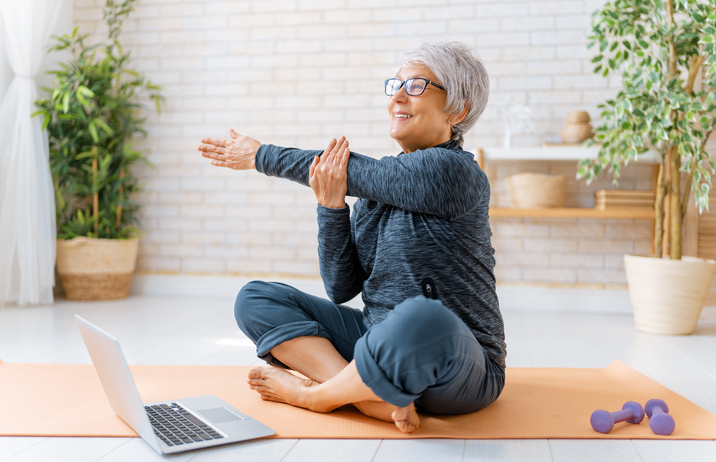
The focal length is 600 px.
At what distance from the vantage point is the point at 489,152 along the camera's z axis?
335 cm

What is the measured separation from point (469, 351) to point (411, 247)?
0.28 m

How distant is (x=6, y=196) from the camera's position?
336 centimetres

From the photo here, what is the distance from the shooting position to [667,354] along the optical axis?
7.88 ft

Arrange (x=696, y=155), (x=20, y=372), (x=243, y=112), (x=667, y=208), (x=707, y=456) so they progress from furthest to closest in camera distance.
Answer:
1. (x=243, y=112)
2. (x=667, y=208)
3. (x=696, y=155)
4. (x=20, y=372)
5. (x=707, y=456)

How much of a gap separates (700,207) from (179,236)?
3040 millimetres

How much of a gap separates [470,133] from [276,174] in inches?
93.7

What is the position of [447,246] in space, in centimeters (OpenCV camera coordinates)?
(21, 4, 141)

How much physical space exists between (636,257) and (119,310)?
274 centimetres

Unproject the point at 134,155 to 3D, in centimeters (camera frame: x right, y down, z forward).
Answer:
(-142, -48, 380)

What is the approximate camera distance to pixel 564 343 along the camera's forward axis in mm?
2602

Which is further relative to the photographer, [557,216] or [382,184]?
[557,216]

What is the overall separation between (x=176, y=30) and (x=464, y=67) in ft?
9.93

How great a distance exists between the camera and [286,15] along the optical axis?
12.6 feet

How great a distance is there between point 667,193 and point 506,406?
2.18 m

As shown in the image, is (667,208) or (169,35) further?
(169,35)

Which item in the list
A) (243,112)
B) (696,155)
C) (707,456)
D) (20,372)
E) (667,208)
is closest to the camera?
(707,456)

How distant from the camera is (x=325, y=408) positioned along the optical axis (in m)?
1.46

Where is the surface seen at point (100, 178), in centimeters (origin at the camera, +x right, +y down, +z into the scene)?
(-159, -33, 370)

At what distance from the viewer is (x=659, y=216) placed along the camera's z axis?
3055mm

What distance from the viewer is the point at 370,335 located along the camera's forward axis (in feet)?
4.02

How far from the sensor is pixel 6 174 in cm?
337
